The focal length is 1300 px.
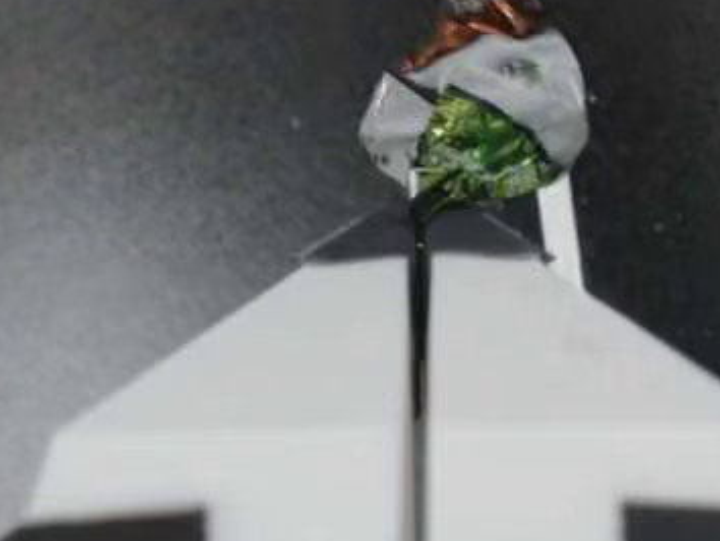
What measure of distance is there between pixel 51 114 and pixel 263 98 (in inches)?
2.67

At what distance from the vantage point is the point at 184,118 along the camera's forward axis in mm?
394

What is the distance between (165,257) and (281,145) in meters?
0.047

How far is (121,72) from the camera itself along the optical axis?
1.325ft

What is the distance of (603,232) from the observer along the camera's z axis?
1.159 feet

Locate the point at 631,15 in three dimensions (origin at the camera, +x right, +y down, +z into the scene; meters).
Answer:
(0.079, -0.074, 0.373)

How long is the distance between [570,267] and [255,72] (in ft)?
0.377

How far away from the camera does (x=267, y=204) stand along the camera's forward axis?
37.8cm

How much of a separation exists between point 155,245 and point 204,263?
17 millimetres

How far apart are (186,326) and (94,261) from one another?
0.120 feet

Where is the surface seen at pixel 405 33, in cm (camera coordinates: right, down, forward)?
(1.4, -7.1, 38.7)

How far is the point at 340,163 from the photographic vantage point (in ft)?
1.240

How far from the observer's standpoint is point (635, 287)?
346mm

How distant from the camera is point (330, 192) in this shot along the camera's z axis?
37.5 cm

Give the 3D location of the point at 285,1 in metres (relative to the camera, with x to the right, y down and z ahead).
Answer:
(-0.023, -0.083, 0.400)

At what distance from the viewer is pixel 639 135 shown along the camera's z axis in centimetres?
36.1

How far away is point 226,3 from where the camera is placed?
0.404 m
